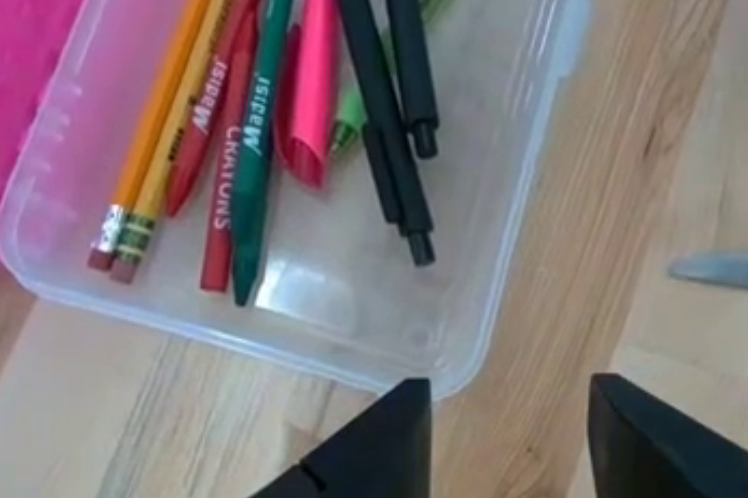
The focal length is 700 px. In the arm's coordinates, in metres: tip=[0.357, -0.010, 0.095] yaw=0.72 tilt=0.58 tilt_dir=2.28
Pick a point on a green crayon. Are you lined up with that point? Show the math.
Green crayon: at (259, 119)
Spot straight below the gripper: (484, 432)
Gap right in the image ≈ -0.066 m
Gap up in the image ≈ 0.090 m
Image right, in the arm's axes = (cos(yaw), sin(yaw)) = (cos(0.72), sin(0.72)) = (0.752, 0.659)
Image up, in the arm's axes = (-sin(yaw), cos(yaw)) = (-0.659, 0.752)
Move = gap right × image right + gap up × image up = -0.066 × (0.752, 0.659) + 0.090 × (-0.659, 0.752) = (-0.109, 0.024) m
Target = tip + move = (0.357, -0.010) + (-0.109, 0.024) = (0.248, 0.014) m
Length of the move = √((-0.109)² + 0.024²) = 0.112 m
Lined up (within 0.02 m)? 0.112 ≥ 0.02, so no
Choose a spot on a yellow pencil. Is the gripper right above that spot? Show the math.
Yellow pencil: at (171, 76)
Spot straight below the gripper: (484, 432)
Gap right in the image ≈ -0.097 m
Gap up in the image ≈ 0.108 m
Image right, in the arm's axes = (cos(yaw), sin(yaw)) = (cos(0.72), sin(0.72)) = (0.752, 0.659)
Image up, in the arm's axes = (-sin(yaw), cos(yaw)) = (-0.659, 0.752)
Move = gap right × image right + gap up × image up = -0.097 × (0.752, 0.659) + 0.108 × (-0.659, 0.752) = (-0.144, 0.017) m
Target = tip + move = (0.357, -0.010) + (-0.144, 0.017) = (0.213, 0.007) m
Length of the move = √((-0.144)² + 0.017²) = 0.145 m
Lined up (within 0.02 m)? 0.145 ≥ 0.02, so no
